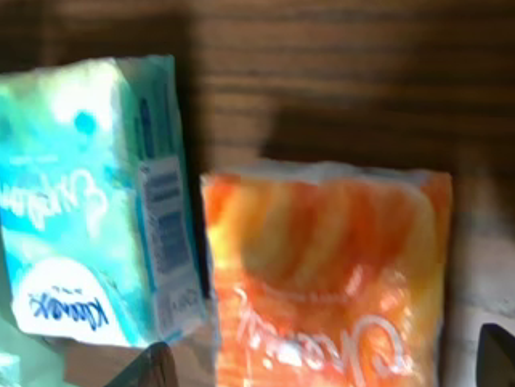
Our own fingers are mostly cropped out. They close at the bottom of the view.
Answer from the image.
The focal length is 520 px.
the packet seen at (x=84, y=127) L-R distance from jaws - 5.5cm to the left
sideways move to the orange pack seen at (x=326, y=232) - 0.3cm to the right
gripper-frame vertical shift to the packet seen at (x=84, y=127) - 3.3cm up
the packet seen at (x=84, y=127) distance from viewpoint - 12.4cm
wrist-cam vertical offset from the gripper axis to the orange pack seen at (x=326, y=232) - 2.2cm up
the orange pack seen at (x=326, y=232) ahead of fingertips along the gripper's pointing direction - 1.7cm
